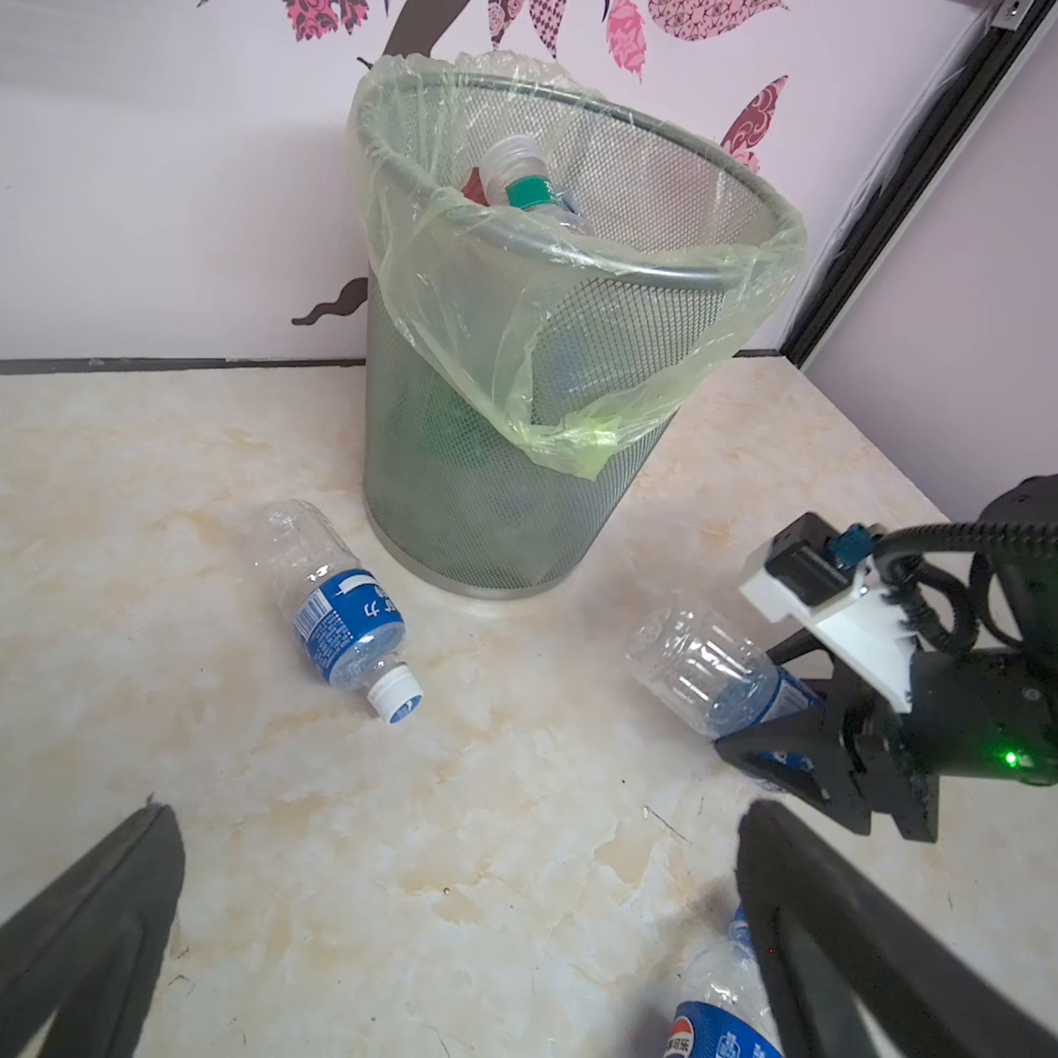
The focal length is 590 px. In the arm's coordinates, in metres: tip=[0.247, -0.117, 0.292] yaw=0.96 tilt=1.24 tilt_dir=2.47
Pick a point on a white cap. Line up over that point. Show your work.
White cap: pixel (393, 696)
Going straight down, the gripper lands at: (354, 1035)
Gap right in the image ≈ 0.007 m
Gap up in the image ≈ 0.147 m
Image right, in the arm's axes = (cos(yaw), sin(yaw)) = (cos(0.96), sin(0.96)) = (0.574, 0.819)
Image up, in the arm's axes = (-sin(yaw), cos(yaw)) = (-0.819, 0.574)
Move = gap right × image right + gap up × image up = 0.007 × (0.574, 0.819) + 0.147 × (-0.819, 0.574) = (-0.116, 0.090) m
New position = tip + move = (0.247, -0.117) + (-0.116, 0.090) = (0.131, -0.027) m
Length of the move = √((-0.116)² + 0.090²) = 0.147 m
Lined up already (within 0.02 m)? 0.147 ≥ 0.02, so no
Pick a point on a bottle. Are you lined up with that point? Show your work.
Bottle: pixel (334, 604)
Going straight down, the gripper lands at: (354, 1035)
Gap right in the image ≈ -0.036 m
Gap up in the image ≈ 0.192 m
Image right, in the arm's axes = (cos(yaw), sin(yaw)) = (cos(0.96), sin(0.96)) = (0.574, 0.819)
Image up, in the arm's axes = (-sin(yaw), cos(yaw)) = (-0.819, 0.574)
Move = gap right × image right + gap up × image up = -0.036 × (0.574, 0.819) + 0.192 × (-0.819, 0.574) = (-0.178, 0.081) m
New position = tip + move = (0.247, -0.117) + (-0.178, 0.081) = (0.069, -0.036) m
Length of the move = √((-0.178)² + 0.081²) = 0.196 m
Lined up (within 0.02 m)? 0.196 ≥ 0.02, so no
